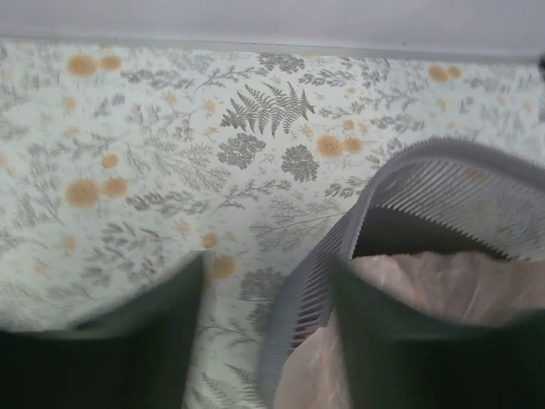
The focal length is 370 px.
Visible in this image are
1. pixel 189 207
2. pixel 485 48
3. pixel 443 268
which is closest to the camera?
pixel 443 268

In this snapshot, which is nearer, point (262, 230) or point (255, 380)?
point (255, 380)

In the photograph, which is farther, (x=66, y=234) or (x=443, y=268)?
(x=66, y=234)

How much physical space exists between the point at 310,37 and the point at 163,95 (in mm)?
274

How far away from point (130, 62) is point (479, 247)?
1.725 ft

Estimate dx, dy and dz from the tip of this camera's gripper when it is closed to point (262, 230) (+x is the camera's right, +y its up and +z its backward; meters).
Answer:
(-0.012, -0.015, -0.353)

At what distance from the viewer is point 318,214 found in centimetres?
52.8

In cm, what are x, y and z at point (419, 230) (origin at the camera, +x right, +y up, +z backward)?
(13.4, -2.4, -33.2)

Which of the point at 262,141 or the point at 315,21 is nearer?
the point at 262,141

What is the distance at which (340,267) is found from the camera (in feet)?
0.450

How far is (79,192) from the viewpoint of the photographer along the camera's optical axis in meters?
0.469

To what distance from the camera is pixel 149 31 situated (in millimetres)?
568

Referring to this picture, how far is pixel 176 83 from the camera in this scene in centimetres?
55.7

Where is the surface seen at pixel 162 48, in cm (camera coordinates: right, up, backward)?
(-17.3, 24.5, -57.5)

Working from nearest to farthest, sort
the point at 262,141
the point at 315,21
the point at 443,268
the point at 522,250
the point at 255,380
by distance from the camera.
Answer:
1. the point at 443,268
2. the point at 522,250
3. the point at 255,380
4. the point at 262,141
5. the point at 315,21

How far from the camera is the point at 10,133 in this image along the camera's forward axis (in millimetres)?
478

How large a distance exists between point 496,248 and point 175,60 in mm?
504

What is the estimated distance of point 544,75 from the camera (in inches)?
30.43

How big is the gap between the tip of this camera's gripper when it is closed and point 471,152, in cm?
17.3

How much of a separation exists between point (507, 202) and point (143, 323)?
0.285 meters

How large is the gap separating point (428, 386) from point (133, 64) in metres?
0.597

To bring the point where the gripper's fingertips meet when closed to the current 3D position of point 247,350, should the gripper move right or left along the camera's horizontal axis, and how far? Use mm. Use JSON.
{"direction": "left", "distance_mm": 29}

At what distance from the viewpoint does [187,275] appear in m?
0.124

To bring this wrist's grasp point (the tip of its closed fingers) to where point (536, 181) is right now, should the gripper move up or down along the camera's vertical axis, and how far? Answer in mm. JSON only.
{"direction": "up", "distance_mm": 37}

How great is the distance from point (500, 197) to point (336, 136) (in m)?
0.334

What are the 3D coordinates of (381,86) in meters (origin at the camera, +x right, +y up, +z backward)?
(0.192, 0.207, -0.642)

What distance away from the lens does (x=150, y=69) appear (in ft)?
1.824
